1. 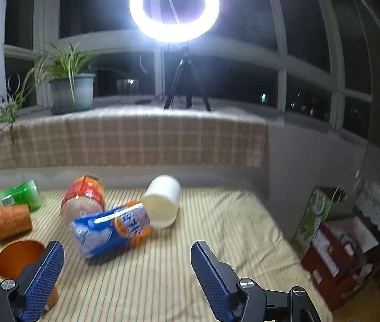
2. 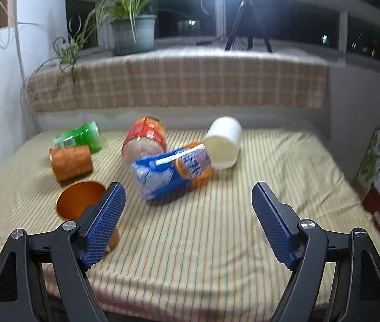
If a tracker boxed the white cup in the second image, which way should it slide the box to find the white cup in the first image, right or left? left
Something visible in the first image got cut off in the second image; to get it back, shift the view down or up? up
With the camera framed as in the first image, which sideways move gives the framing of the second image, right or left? left
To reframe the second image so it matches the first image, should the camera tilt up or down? up
